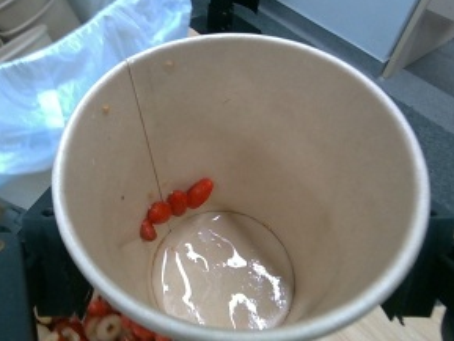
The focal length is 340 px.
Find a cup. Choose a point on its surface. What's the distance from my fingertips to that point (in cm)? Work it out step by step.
Where the fingertips would meet: at (219, 172), depth ≈ 11.2 cm
Cup: at (299, 145), depth ≈ 11.0 cm
Forward = object depth - fingertip depth = 11.0 - 11.2 = -0.2 cm
Right of the fingertips ≈ 2.6 cm
Down from the fingertips ≈ -0.9 cm
Distance = √(forward² + right² + down²) = √((-0.2)² + 2.6² + (-0.9)²) = 2.8 cm
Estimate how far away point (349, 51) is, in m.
1.516
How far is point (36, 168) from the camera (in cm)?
20.7
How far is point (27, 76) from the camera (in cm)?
19.5
